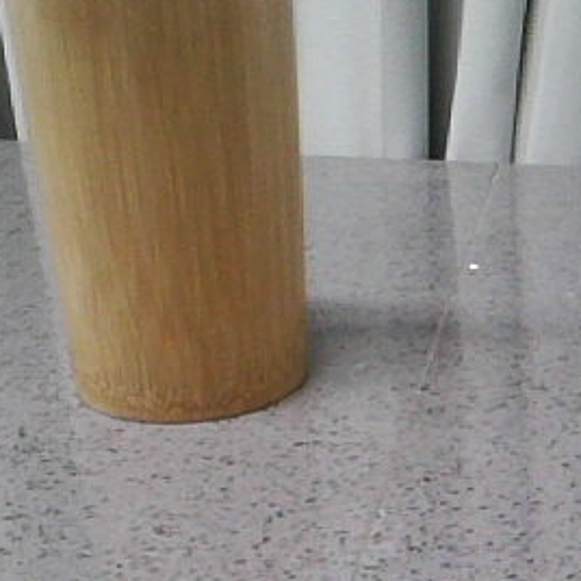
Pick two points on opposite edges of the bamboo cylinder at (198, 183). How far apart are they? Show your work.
True size: about 8.2 cm
Endpoints: (35, 206), (301, 169)
Size in the image = sqrt((301 - 35)^2 + (206 - 169)^2) = 269 px
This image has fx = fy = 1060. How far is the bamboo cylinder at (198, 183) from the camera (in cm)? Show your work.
Depth = focal length * true size / size in the image = 1060 * 8.2 / 269 = 32.3 cm
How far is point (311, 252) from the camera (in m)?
0.499
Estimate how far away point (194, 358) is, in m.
0.331
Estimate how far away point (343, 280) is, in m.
0.466
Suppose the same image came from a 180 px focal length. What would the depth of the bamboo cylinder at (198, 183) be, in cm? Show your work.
Depth = focal length * true size / size in the image = 180 * 8.2 / 269 = 5.5 cm
